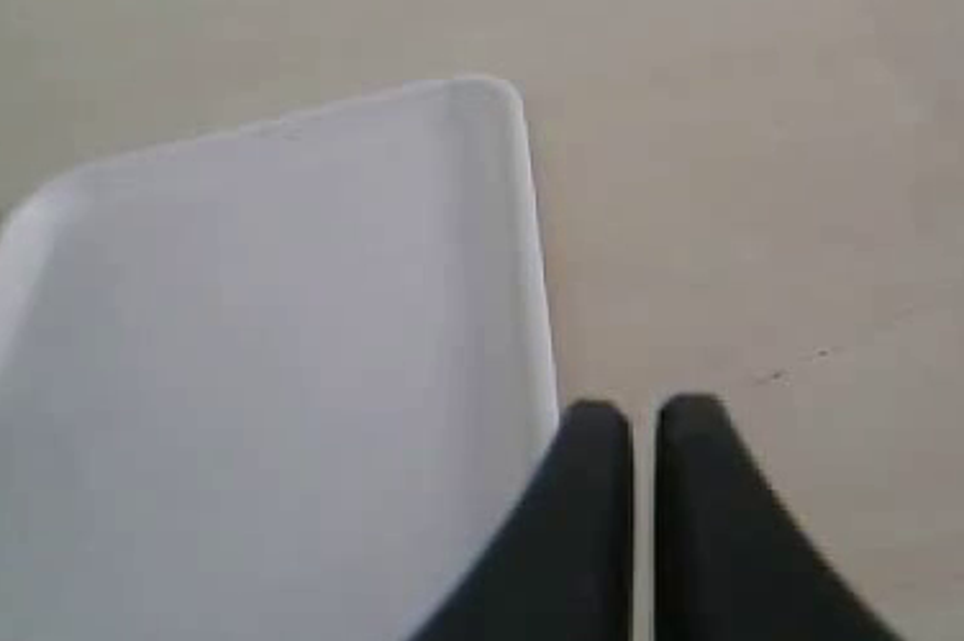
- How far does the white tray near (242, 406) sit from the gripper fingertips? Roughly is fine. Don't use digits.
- Twenty-nine centimetres
